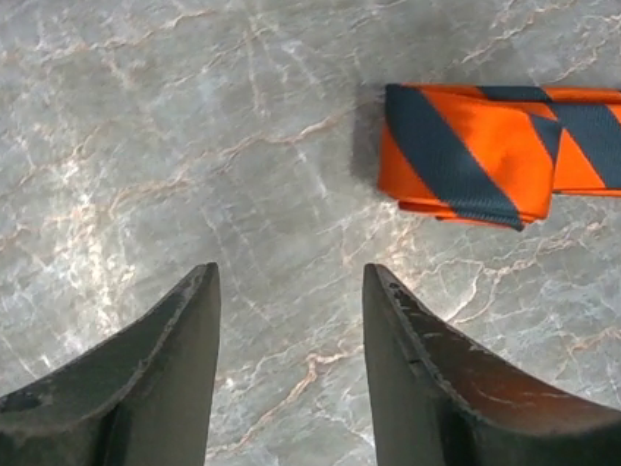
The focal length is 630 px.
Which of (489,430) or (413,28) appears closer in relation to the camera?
(489,430)

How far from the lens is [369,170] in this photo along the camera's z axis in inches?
9.75

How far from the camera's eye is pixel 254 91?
0.236 m

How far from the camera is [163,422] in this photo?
8.4 centimetres

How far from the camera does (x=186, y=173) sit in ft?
0.778

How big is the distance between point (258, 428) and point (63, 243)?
10.6cm

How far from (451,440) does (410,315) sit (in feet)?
0.149

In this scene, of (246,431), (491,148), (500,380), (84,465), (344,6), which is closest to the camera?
(84,465)

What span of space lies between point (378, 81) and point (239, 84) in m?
0.054

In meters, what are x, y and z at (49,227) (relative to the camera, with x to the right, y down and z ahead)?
(-0.097, -0.002, 0.233)

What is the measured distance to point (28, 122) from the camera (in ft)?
0.740

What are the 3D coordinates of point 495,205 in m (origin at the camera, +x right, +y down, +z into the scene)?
(0.064, -0.010, 0.219)

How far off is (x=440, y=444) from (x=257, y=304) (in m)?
0.184

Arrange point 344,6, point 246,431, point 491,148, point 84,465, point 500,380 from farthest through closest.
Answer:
1. point 246,431
2. point 344,6
3. point 491,148
4. point 500,380
5. point 84,465

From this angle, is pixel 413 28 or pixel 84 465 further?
pixel 413 28

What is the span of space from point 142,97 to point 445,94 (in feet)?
0.358

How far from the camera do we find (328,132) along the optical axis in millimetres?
243

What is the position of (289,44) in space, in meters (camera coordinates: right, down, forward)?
(-0.008, -0.071, 0.235)

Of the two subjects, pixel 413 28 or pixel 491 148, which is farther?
pixel 413 28

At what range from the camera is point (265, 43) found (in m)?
0.234

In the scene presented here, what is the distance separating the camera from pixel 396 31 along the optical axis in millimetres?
240

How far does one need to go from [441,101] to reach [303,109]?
0.053 metres

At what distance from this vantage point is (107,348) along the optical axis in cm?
9.6
